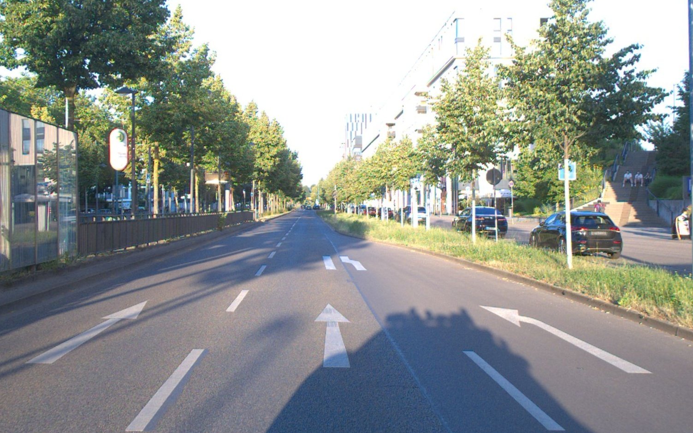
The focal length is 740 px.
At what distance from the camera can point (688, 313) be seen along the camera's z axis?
33.1ft

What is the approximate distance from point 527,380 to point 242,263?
1474cm

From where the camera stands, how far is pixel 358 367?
7.35 meters

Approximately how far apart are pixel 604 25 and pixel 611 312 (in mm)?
7207

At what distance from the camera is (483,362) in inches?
306

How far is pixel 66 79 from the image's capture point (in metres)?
16.7

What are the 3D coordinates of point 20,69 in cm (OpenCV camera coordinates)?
(-760, -326, 1700)

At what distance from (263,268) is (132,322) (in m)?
9.34

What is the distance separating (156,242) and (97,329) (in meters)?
14.9

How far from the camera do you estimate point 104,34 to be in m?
18.1

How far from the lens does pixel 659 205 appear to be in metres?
49.3

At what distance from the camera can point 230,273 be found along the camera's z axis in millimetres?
17735

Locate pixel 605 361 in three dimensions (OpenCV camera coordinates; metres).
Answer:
(2.72, 1.45, 7.98)

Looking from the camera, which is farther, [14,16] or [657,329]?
[14,16]

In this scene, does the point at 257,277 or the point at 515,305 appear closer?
the point at 515,305

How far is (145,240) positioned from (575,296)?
525 inches

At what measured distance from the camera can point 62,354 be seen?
305 inches

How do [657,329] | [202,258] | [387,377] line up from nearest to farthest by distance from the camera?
[387,377]
[657,329]
[202,258]

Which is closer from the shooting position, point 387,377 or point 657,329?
point 387,377

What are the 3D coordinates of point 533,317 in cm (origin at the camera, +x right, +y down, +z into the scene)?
(278, 142, 1122)

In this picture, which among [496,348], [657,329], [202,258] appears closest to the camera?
[496,348]

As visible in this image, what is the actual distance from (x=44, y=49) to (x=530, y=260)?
12.8 metres

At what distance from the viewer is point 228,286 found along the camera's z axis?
14.8 metres
